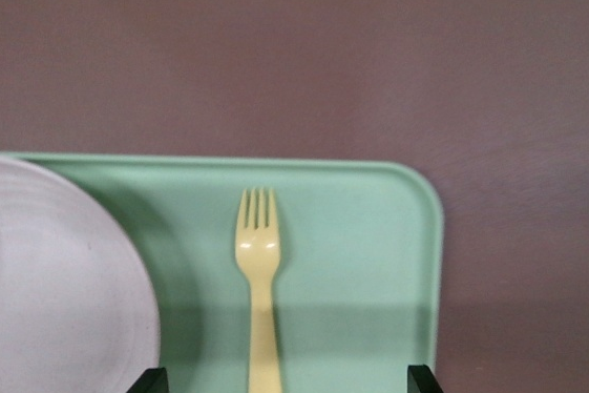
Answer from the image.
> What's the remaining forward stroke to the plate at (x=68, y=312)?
8.7 cm
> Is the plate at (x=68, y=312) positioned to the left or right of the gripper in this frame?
left
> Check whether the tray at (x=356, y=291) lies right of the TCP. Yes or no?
yes
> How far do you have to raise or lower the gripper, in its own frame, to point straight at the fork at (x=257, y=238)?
up: 4.4 cm
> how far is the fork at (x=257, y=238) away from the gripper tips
9.0 cm
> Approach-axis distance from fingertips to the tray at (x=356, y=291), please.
7.9 cm
